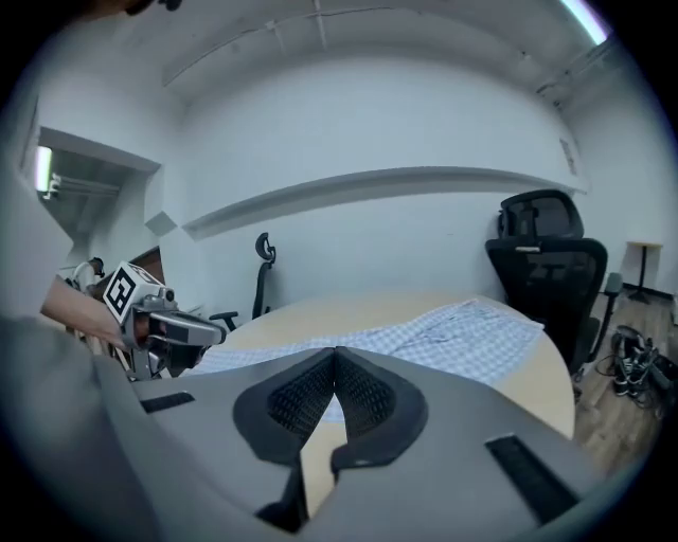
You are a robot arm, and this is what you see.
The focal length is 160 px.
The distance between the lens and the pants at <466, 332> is 307 mm.
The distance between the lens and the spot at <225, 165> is 1027 mm.
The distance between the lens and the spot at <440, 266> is 1144 mm.
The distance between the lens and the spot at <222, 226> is 1222 mm.
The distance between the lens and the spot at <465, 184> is 1030 mm.
